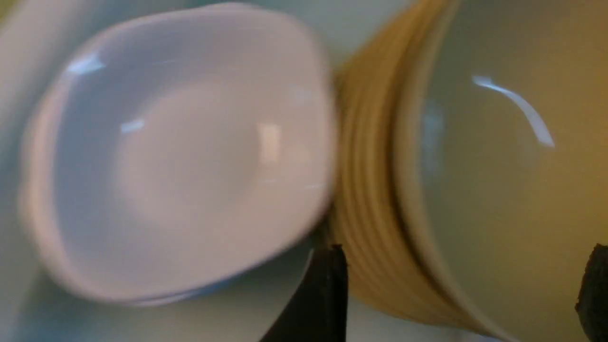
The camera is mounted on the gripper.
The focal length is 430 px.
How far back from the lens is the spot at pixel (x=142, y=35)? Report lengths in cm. 19.6 centimeters
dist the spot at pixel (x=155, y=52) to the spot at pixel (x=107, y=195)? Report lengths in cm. 7.1 centimeters
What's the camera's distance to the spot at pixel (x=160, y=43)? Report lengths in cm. 20.1 centimeters
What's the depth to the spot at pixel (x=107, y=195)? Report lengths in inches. 7.9 inches
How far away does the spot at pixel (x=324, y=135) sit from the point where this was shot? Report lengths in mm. 216 millimeters
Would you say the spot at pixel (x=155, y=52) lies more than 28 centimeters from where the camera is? No
